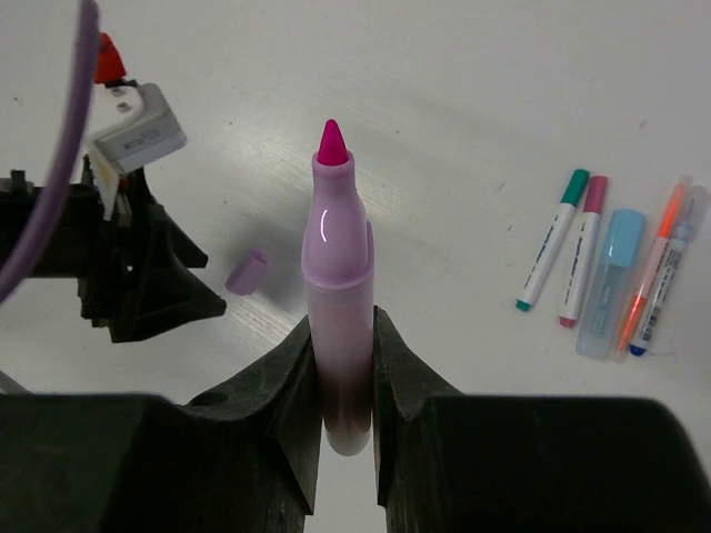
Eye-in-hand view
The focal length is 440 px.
camera-to-pixel [142, 73] distance (m): 0.455
distance from pixel [130, 334] to pixel [56, 140] (m): 0.316
distance from camera to pixel [130, 334] (m): 0.293
